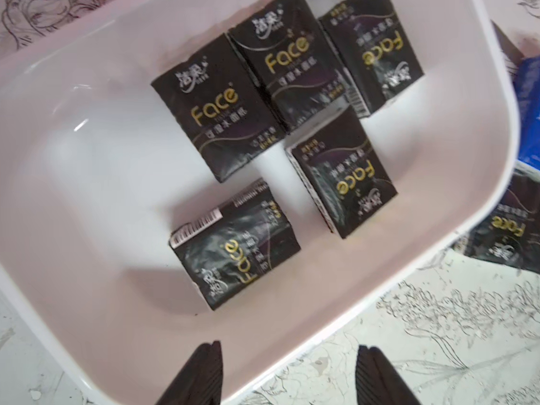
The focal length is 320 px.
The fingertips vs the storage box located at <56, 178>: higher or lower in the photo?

Lower

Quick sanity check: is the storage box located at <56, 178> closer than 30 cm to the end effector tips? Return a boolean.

True

